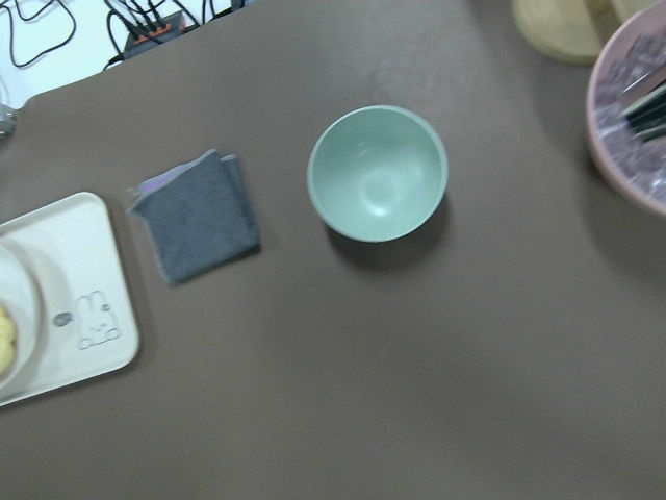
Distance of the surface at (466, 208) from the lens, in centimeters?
49.4 cm.
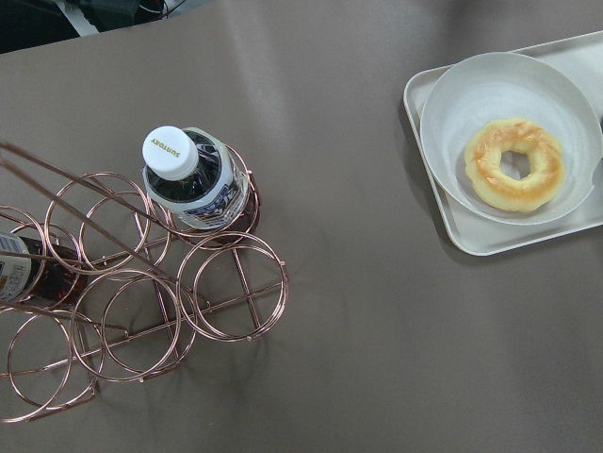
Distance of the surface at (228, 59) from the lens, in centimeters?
51.7 cm.
